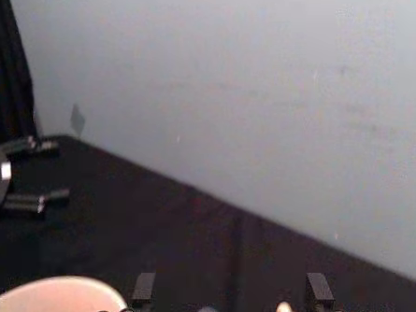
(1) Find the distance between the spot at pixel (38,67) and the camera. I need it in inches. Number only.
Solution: 34.7
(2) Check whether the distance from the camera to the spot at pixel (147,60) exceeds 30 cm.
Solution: Yep.
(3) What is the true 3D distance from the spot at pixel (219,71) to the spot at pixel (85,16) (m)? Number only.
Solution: 0.330
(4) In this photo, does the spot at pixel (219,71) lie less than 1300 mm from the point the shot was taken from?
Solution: Yep.
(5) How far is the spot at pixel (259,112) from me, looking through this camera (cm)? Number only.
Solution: 48.9
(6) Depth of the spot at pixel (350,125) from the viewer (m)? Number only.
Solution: 0.409
